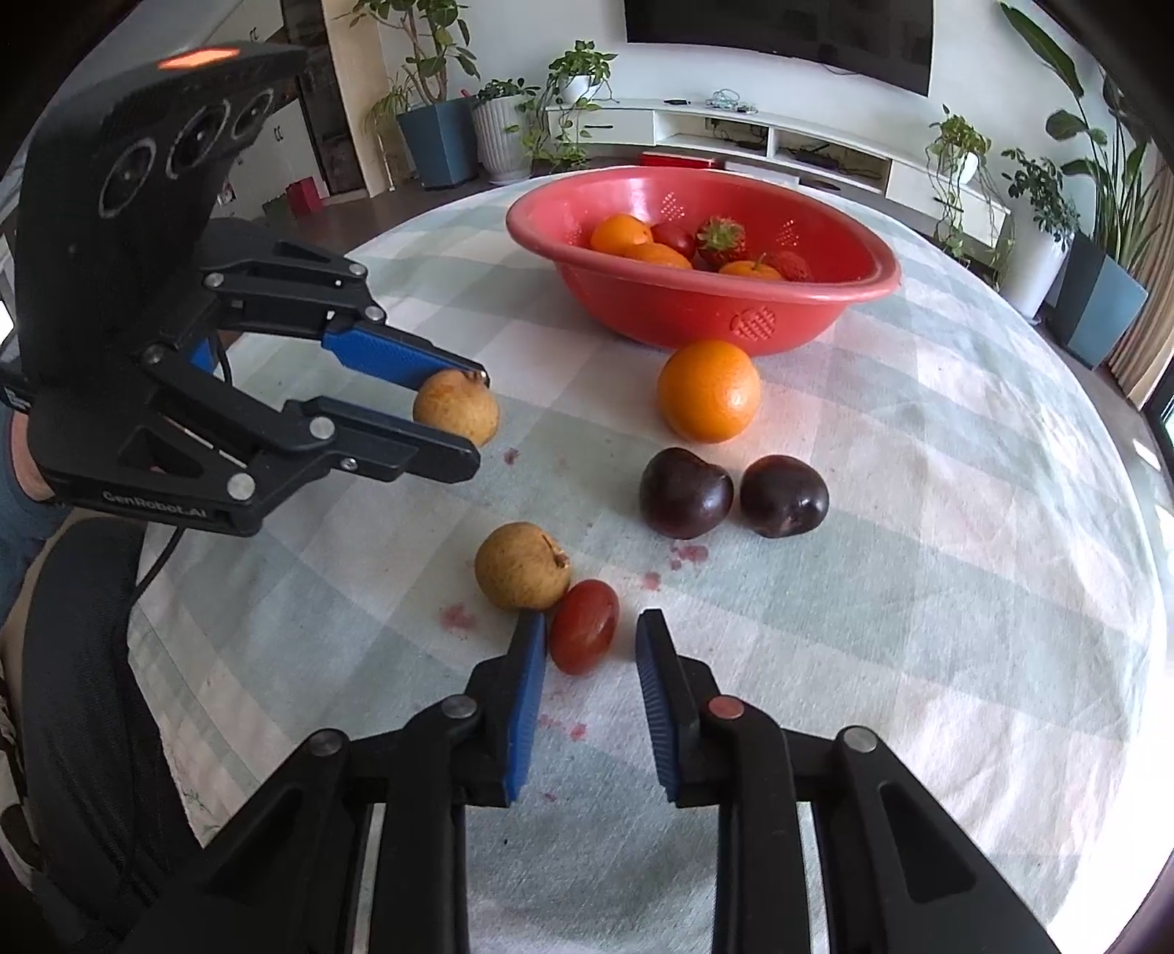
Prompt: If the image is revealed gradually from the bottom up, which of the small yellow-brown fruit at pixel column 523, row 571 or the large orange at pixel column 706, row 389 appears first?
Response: The small yellow-brown fruit

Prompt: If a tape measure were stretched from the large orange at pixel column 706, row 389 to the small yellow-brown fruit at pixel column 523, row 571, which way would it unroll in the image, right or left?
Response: Left

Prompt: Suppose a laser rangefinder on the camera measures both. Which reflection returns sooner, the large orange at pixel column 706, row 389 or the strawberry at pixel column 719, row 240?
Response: The large orange

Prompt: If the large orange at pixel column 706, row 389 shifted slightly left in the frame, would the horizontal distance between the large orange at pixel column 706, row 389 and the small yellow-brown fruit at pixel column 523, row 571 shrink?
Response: Yes

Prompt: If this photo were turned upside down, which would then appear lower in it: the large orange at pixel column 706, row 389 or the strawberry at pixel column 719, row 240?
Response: The strawberry

